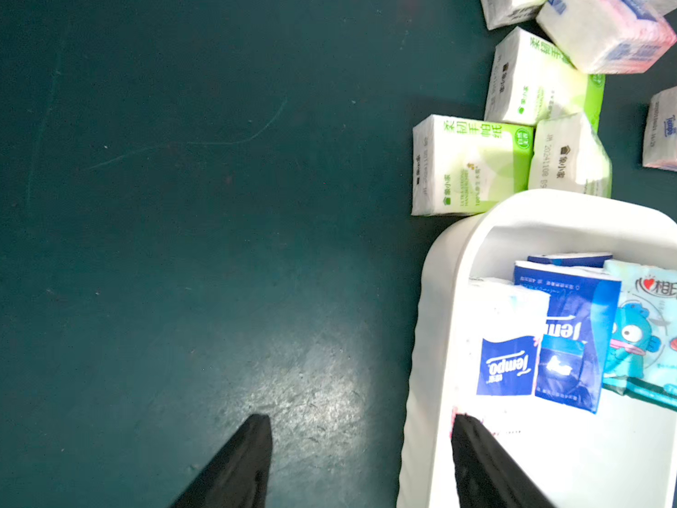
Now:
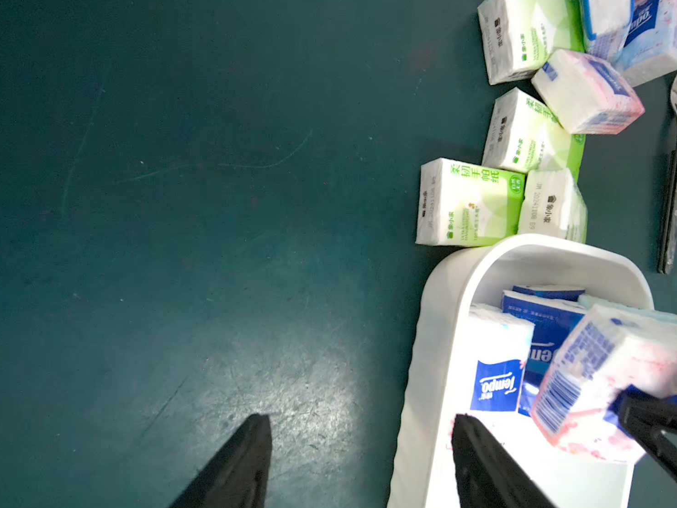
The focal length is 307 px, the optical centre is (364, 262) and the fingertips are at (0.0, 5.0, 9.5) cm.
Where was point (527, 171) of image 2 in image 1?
[535, 123]
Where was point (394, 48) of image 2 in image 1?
out of view
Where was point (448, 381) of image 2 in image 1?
[447, 364]
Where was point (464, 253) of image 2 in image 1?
[464, 221]
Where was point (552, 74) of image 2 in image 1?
[559, 7]
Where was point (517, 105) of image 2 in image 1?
[520, 47]
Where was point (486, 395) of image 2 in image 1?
[494, 377]
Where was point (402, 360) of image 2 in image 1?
[404, 344]
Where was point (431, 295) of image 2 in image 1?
[431, 271]
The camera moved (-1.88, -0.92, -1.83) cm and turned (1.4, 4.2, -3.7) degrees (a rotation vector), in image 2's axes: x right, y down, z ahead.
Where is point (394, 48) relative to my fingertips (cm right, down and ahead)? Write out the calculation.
Match in image 1: out of view, so can't triangulate
Depth by eye ≈ 20.9 cm
Right of the camera ≈ 2.0 cm
Down from the camera ≈ -13.6 cm
Offset = (right, down, depth) − fingertips = (2.0, -13.6, 20.9) − (0.0, 5.0, 9.5) = (2.0, -18.6, 11.4) cm
Would closing now pinch that exact spot? no
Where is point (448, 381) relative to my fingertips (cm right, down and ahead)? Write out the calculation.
Match in image 1: (447, 364)
Lens distortion: small
Corrected for the turn = (447, 364) rotated by (-1.4, -4.2, 3.7) degrees = (417, 375)
Parallax in x = 417 − 448 = -31 px
Pixels from centre = 417 − 364 = 53 px
Depth = (focal length × move right − pixels from centre × move ahead) ÷ parallax = (307 × (-1.88) − 53 × (-1.83)) ÷ (-31) = (-577.16 − (-96.99)) ÷ (-31) = -480.17 ÷ (-31) = 15.5 cm
Right of the camera ≈ 4.2 cm
Down from the camera ≈ 5.6 cm
Offset = (right, down, depth) − fingertips = (4.2, 5.6, 15.5) − (0.0, 5.0, 9.5) = (4.2, 0.6, 6.0) cm
Would closing now pinch that exact spot? no
